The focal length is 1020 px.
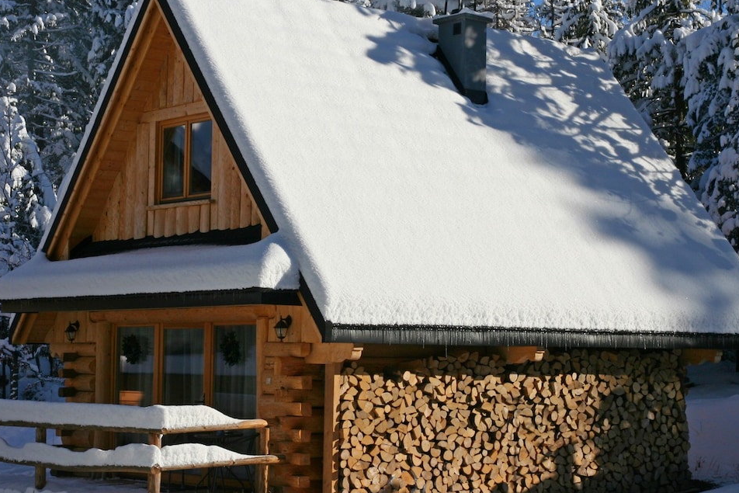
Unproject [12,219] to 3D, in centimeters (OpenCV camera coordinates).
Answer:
(-794, -60, 2263)

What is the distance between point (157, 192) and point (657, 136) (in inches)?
616

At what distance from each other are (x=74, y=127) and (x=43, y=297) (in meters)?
22.1

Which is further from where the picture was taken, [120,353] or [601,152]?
[601,152]

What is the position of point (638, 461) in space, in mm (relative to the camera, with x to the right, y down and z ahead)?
(3323, 2656, 12635)

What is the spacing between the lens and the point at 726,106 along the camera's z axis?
2189 cm

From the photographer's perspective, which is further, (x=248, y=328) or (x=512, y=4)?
(x=512, y=4)

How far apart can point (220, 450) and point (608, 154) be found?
7.88 meters

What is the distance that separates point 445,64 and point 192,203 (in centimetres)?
466

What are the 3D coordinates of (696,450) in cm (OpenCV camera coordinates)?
(511, 319, 1598)

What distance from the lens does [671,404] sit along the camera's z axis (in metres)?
13.1

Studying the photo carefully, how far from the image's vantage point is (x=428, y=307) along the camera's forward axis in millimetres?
9736

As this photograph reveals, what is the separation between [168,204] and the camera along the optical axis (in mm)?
11891

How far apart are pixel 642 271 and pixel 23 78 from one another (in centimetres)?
2490

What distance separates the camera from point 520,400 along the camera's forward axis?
11190 millimetres

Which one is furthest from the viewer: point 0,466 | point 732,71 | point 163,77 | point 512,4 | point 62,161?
point 512,4

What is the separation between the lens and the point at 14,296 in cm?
1205

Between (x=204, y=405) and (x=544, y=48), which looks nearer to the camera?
(x=204, y=405)

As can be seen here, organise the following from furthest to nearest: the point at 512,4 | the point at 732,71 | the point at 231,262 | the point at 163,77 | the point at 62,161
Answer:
the point at 512,4 → the point at 62,161 → the point at 732,71 → the point at 163,77 → the point at 231,262

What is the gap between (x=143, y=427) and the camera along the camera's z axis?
8.96m

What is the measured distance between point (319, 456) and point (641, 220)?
5.97 m

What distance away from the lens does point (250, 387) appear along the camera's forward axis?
10677mm

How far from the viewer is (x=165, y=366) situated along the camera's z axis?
1175 centimetres
